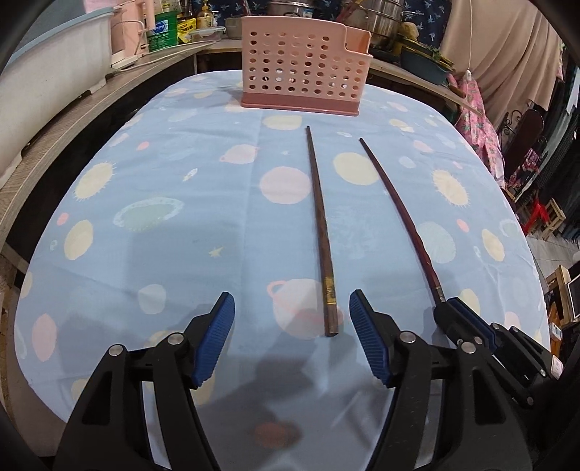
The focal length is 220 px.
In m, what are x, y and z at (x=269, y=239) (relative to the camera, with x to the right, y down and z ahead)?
(-0.016, 0.004, 0.166)

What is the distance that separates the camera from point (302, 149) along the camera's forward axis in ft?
0.764

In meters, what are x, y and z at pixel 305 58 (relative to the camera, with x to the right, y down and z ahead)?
(0.019, -0.236, 0.229)

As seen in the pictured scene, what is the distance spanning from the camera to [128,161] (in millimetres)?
208

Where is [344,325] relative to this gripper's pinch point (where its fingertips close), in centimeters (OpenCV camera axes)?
(3.5, 2.4, 0.3)

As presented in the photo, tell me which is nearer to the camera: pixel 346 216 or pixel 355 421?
pixel 355 421

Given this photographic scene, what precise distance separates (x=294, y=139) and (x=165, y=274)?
7.74 inches

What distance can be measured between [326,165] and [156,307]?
0.658 ft

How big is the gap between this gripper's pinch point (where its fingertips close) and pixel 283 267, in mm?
27

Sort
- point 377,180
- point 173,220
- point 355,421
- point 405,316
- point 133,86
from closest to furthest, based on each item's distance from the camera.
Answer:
point 355,421 < point 405,316 < point 173,220 < point 377,180 < point 133,86

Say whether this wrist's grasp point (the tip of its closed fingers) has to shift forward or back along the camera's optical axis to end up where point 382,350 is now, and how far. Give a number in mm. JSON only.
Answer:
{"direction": "back", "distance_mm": 60}

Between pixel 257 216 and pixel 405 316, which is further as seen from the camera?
pixel 257 216

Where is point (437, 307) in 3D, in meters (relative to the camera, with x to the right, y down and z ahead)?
(0.112, 0.055, 0.137)

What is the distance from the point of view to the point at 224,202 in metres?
0.183

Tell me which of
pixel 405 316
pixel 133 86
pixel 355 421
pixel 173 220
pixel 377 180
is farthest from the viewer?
pixel 133 86

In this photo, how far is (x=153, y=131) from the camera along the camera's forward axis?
244 millimetres

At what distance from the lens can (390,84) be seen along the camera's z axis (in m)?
0.657

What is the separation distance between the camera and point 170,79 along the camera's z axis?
0.415 meters

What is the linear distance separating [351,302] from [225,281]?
83mm

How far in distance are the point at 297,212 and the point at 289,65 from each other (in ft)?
0.716

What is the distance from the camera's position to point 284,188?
0.645 feet

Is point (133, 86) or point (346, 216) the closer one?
point (346, 216)

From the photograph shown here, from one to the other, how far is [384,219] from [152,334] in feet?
0.675

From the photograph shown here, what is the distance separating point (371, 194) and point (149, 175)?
22.9cm

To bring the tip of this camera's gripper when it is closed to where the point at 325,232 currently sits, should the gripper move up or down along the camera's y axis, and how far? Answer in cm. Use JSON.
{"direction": "up", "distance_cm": 3.7}

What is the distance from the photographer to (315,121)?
0.273m

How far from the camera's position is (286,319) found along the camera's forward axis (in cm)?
13.4
